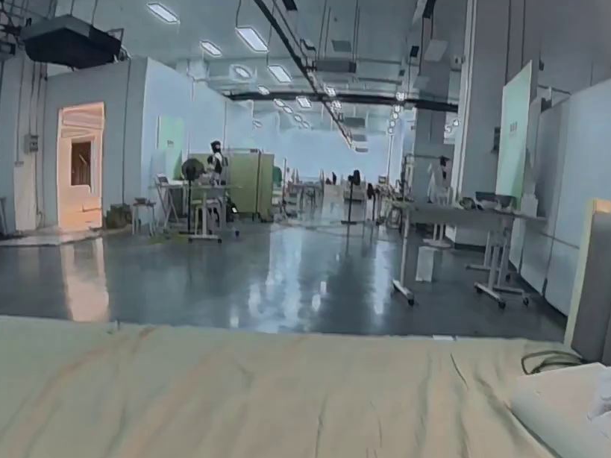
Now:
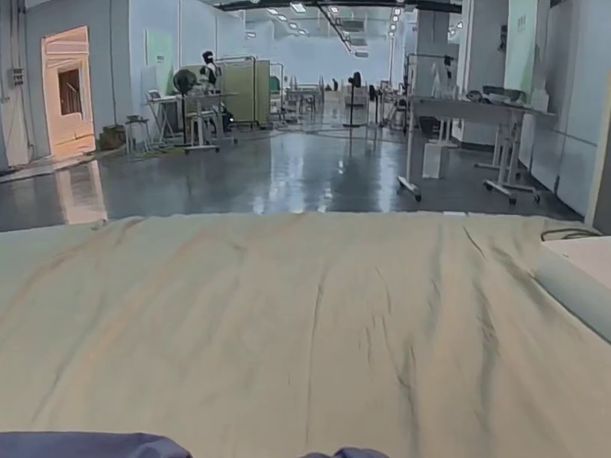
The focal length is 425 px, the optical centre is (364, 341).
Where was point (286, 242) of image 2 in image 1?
[289, 368]
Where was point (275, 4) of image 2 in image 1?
[282, 96]
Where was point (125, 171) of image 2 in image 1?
[129, 253]
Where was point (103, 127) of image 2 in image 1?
[110, 205]
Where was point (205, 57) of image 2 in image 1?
[213, 146]
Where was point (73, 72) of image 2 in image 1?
[86, 144]
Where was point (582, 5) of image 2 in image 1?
[570, 110]
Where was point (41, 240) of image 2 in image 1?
[58, 336]
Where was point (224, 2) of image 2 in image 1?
[235, 92]
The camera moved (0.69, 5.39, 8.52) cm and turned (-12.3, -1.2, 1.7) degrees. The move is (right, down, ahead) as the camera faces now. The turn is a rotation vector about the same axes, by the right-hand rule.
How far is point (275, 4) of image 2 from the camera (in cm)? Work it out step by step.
Match in image 1: (282, 96)
Lens distortion: too large to triangulate
Depth by eye ≈ 547.1 cm
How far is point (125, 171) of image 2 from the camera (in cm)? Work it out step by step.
Match in image 1: (129, 253)
Lens distortion: too large to triangulate
Depth by eye ≈ 426.9 cm
